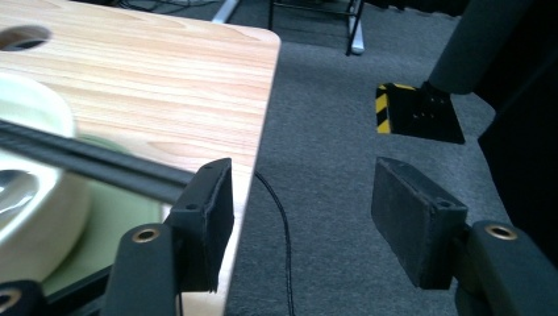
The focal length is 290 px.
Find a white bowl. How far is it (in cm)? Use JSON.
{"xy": [40, 233], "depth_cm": 11.0}
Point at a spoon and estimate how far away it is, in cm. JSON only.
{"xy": [17, 181], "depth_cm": 15.6}
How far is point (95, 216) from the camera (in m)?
0.170
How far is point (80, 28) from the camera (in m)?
0.301
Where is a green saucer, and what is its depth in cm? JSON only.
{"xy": [123, 210], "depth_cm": 17.4}
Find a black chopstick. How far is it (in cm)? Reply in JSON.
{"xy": [155, 181], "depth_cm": 10.6}
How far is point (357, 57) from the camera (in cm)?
152.1
